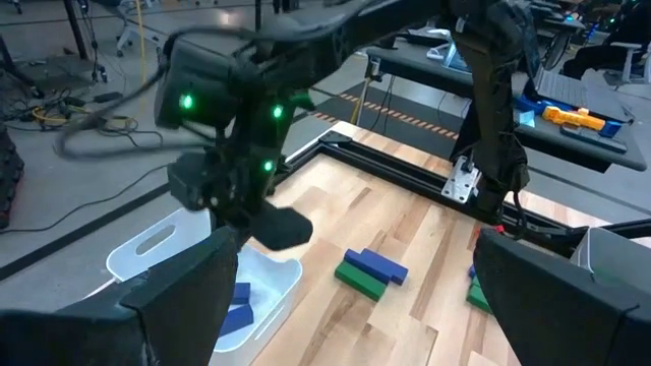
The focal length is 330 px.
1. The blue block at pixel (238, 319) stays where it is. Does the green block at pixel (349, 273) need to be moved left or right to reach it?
left
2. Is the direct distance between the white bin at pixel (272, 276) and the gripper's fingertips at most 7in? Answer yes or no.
No.
